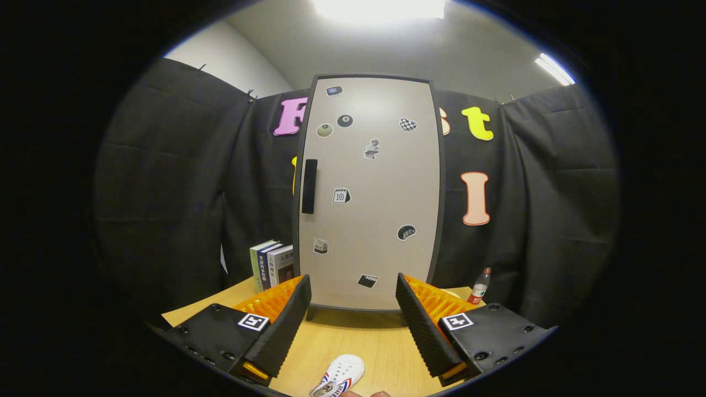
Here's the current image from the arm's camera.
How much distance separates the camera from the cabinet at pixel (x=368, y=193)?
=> Roughly 0.408 metres.
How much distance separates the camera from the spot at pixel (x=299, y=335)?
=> Roughly 0.362 metres.
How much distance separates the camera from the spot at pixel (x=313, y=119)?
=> Roughly 0.408 metres.
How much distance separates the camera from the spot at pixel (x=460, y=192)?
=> Roughly 0.769 metres.
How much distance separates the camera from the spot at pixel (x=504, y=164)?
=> Roughly 0.690 metres.
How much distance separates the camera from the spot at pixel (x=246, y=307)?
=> Roughly 0.076 metres.
